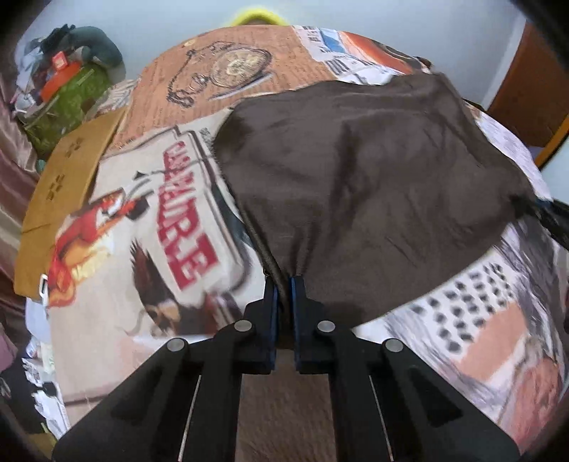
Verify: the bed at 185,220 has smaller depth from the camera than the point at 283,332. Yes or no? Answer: no
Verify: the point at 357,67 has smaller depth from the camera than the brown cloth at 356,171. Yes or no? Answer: no
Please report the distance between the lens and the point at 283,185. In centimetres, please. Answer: 15.5 centimetres
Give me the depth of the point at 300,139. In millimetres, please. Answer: 172 millimetres
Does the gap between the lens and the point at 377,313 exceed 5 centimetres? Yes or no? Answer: yes
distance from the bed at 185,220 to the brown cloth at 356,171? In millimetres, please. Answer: 132 millimetres
